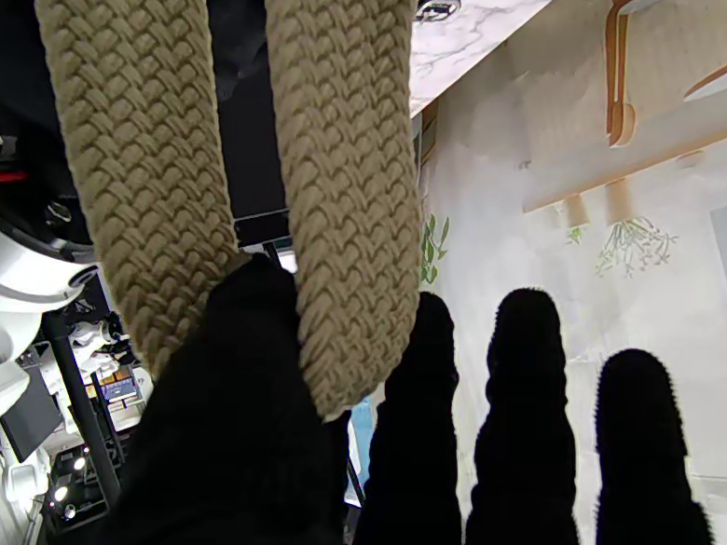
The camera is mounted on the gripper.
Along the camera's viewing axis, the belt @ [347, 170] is 9.3 cm out.
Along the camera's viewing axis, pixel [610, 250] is 60.4 cm out.
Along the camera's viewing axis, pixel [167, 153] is 10.1 cm out.
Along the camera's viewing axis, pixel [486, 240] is 76.7 cm out.
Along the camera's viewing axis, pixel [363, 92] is 9.3 cm out.
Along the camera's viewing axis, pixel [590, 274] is 62.7 cm out.
